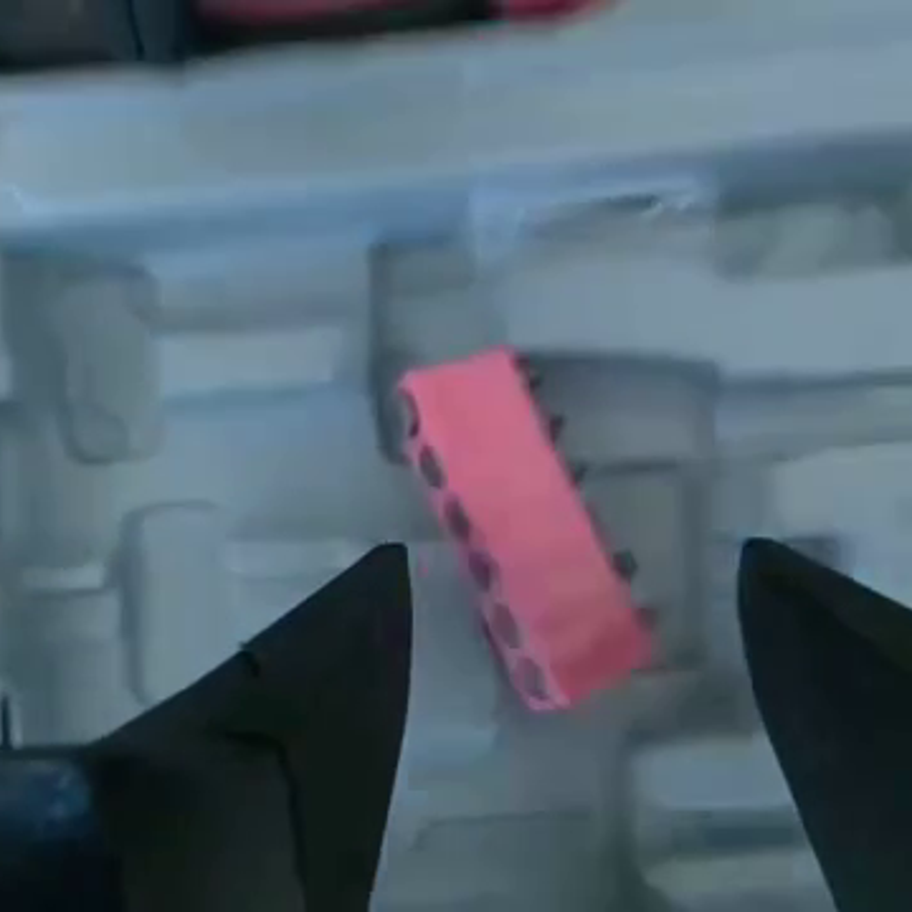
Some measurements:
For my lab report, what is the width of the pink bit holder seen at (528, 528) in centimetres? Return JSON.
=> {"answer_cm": 1.8}
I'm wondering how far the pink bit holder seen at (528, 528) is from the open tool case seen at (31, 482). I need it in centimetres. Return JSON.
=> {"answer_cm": 7.8}
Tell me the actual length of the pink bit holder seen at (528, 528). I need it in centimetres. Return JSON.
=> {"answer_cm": 4.8}
